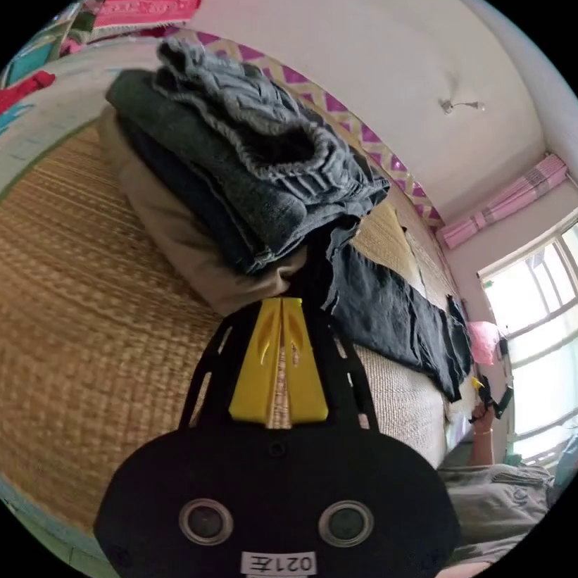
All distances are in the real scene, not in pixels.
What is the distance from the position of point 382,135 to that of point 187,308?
2.600 metres

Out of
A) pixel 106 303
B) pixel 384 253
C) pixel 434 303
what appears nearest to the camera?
pixel 106 303

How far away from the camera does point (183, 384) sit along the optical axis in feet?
0.541

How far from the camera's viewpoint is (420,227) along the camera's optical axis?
5.695 feet

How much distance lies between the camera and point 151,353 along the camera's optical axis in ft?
0.521

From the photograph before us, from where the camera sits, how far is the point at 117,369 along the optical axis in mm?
132

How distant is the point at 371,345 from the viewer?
0.353 m

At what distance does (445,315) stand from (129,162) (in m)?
1.245

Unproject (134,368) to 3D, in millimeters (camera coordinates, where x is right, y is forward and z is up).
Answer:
(-145, 142, -73)

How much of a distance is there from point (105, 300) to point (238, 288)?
0.141 metres

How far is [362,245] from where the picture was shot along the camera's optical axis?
523 mm

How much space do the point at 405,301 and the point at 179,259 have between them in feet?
1.941

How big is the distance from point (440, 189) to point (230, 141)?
10.351ft

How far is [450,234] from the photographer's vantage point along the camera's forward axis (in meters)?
2.234

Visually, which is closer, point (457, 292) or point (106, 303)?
point (106, 303)

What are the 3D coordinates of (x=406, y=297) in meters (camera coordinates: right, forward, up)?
(0.372, 0.569, -0.024)

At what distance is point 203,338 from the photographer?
19.6 cm

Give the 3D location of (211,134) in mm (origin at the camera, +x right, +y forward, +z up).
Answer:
(-59, 121, 120)

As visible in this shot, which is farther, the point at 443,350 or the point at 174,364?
the point at 443,350

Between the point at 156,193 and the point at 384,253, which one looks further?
the point at 384,253

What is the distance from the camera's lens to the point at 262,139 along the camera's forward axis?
13.6 centimetres

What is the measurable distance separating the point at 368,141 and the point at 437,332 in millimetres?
2177

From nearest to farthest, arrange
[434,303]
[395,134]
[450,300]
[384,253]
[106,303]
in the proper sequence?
[106,303], [384,253], [434,303], [450,300], [395,134]
